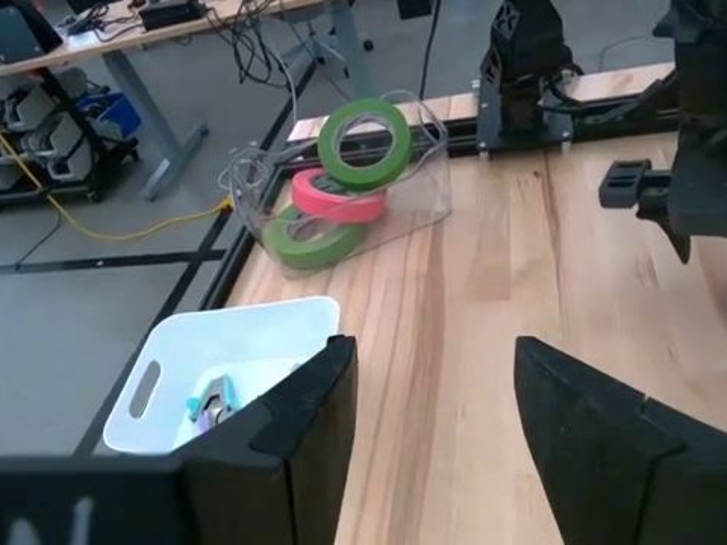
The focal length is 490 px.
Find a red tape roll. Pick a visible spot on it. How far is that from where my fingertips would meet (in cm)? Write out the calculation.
Where the fingertips would meet: pixel (440, 362), depth ≈ 11.0 cm
Red tape roll: pixel (324, 202), depth ≈ 58.2 cm
Forward = object depth - fingertip depth = 58.2 - 11.0 = 47.2 cm
Right of the fingertips ≈ -9.3 cm
Down from the fingertips ≈ -10.7 cm
Total distance = √(forward² + right² + down²) = √(47.2² + (-9.3)² + (-10.7)²) = 49.3 cm
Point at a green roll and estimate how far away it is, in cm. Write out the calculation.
Position in the image: (362, 179)
Edge pixels: (321, 163), (407, 126)
Size in pixels = √((407 - 321)² + (163 - 126)²) = 94 px
Actual size ≈ 11.7 cm
Depth = focal length · actual size / size in pixels = 490 · 11.7 / 94 = 61.0 cm
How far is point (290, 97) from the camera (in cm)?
312.8
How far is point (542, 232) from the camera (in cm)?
55.5
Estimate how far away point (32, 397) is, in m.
1.80
